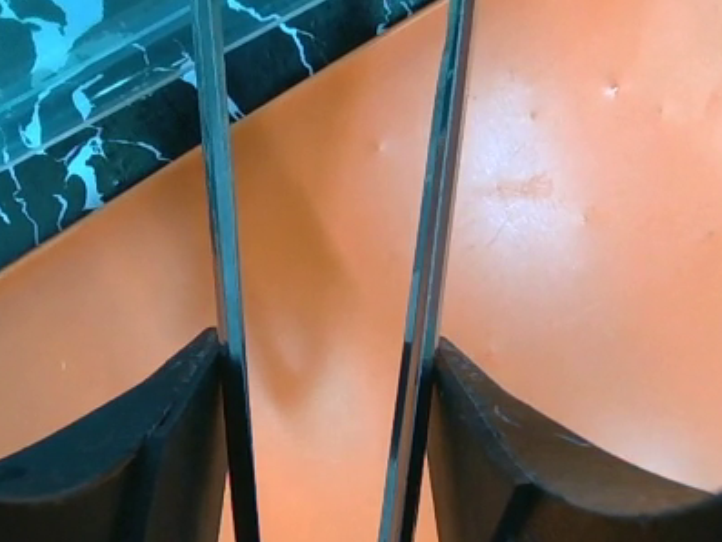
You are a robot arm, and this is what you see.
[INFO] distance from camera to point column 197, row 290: 20 centimetres
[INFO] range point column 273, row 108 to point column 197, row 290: 5 centimetres
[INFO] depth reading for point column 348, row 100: 18 centimetres
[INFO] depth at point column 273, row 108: 18 centimetres
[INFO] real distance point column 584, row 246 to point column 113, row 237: 13 centimetres
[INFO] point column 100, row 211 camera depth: 19 centimetres
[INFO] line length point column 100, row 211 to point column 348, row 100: 7 centimetres
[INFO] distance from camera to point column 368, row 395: 21 centimetres
